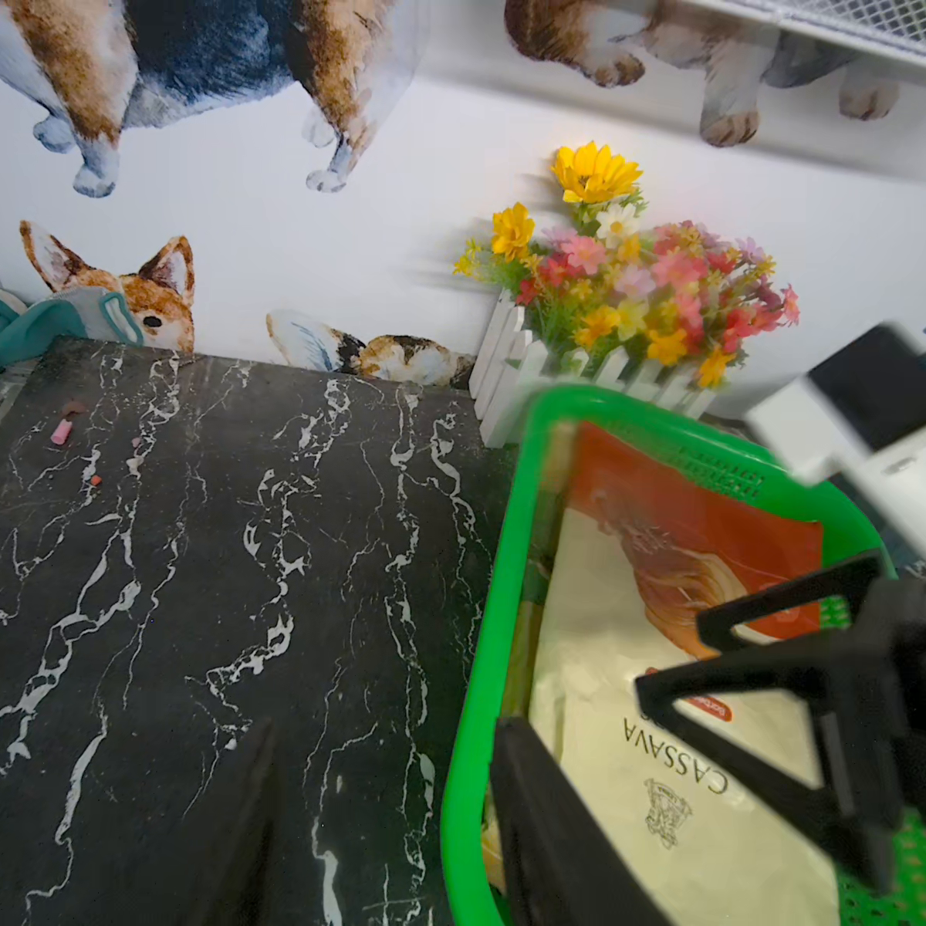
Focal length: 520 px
<question>Along the gripper's forward direction, how far do the fingertips have left to the basket at (721, 461)?</question>
<answer>~0.308 metres</answer>
<question>How much do the fingers need to go left or right to get in line with the basket at (721, 461)?</question>
<answer>right by 0.265 metres</answer>
